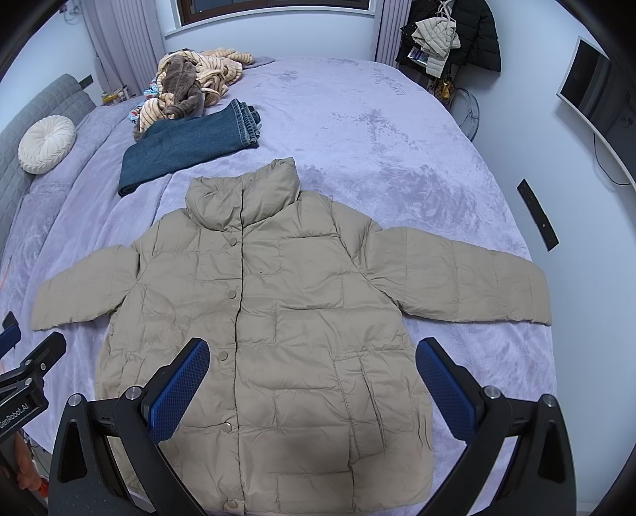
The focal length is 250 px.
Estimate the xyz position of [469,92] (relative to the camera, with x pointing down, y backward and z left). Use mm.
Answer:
(-1297, -1120, -1134)

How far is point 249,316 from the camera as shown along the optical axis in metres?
0.35

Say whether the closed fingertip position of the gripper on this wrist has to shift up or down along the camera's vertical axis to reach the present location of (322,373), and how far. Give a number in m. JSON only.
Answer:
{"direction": "down", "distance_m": 0.096}

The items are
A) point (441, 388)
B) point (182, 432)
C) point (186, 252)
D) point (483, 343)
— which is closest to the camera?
point (441, 388)

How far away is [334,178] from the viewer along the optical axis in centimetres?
48.6

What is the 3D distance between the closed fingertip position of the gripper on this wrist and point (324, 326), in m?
0.21

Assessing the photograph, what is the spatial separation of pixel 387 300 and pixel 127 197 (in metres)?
0.65

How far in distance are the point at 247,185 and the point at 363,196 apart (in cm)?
22.8

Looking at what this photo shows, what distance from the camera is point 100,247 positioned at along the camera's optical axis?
41.7 cm

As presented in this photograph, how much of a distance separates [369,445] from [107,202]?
80.0 cm

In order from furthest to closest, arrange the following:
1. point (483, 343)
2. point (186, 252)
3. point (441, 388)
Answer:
point (186, 252) → point (483, 343) → point (441, 388)

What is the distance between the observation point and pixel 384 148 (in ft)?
1.86

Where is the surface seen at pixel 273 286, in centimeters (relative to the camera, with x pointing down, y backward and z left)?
(2.1, -36.9, 5.7)

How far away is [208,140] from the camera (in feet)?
1.81

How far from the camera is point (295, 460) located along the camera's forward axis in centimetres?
24.9

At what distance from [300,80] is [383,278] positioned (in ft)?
2.97

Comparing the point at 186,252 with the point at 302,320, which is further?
the point at 186,252

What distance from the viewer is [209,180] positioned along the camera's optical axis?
45.6 centimetres

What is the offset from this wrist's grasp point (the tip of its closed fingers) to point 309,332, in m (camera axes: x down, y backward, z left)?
(0.046, -0.204, 0.004)

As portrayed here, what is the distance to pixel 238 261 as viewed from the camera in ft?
1.31

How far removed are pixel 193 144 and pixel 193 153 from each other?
1.50 inches

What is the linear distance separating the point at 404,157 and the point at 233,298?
0.52m

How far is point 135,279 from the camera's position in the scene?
36.8 cm

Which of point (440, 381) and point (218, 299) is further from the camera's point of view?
point (218, 299)

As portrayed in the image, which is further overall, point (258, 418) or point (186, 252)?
point (186, 252)

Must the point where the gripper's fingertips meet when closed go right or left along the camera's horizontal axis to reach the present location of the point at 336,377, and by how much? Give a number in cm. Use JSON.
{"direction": "right", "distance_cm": 3.1}

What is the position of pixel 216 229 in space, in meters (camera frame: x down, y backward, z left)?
(-0.079, -0.425, 0.175)
